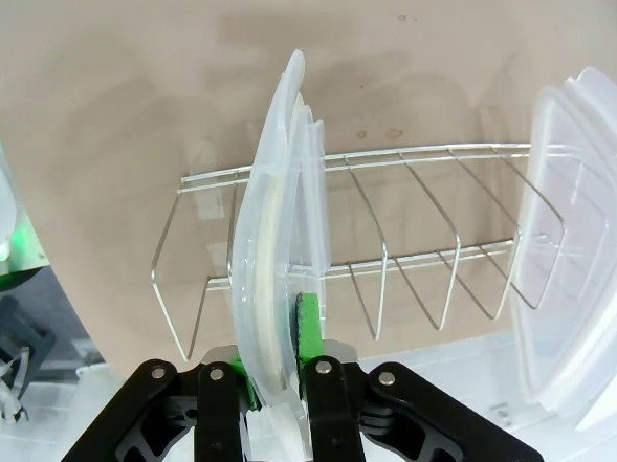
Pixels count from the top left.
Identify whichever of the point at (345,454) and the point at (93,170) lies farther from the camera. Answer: The point at (93,170).
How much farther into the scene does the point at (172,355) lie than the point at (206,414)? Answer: 254 millimetres.
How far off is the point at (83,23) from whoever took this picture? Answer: 186 millimetres.
